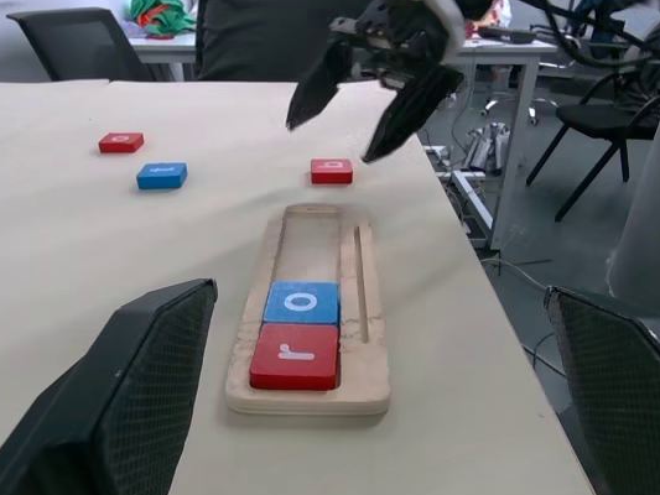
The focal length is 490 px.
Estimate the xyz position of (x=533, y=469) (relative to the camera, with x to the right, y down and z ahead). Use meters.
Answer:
(0.069, 0.076, 0.159)

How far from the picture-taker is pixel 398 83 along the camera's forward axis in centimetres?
31.9

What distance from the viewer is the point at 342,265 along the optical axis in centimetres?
26.1

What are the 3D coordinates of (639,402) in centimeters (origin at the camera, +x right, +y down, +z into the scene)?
(4.7, 2.3, 7.0)

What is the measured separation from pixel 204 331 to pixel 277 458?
8.7 cm

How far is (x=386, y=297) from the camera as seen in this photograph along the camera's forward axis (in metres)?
0.251

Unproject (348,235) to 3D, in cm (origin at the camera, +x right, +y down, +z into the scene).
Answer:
(1.1, -0.7, 29.5)

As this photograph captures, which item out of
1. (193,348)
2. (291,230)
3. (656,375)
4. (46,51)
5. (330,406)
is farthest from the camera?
(46,51)

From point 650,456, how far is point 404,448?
0.109 meters

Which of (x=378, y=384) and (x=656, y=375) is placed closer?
(x=656, y=375)

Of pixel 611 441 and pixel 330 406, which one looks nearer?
pixel 611 441

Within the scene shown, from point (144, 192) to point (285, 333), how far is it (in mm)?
221

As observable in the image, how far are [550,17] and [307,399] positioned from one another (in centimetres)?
29.5

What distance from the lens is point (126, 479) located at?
0.063 metres

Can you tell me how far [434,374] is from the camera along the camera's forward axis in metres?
0.200

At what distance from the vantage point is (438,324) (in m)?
0.229

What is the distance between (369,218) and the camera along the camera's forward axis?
0.336m

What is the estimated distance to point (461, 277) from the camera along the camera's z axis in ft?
0.873

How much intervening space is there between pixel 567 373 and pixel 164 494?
77 mm

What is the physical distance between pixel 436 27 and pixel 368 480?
0.809 feet

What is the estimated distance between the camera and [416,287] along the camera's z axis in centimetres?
25.8

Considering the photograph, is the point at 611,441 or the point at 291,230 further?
the point at 291,230

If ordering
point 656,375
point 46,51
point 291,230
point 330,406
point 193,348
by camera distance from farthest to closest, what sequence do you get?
point 46,51 > point 291,230 > point 330,406 > point 193,348 > point 656,375
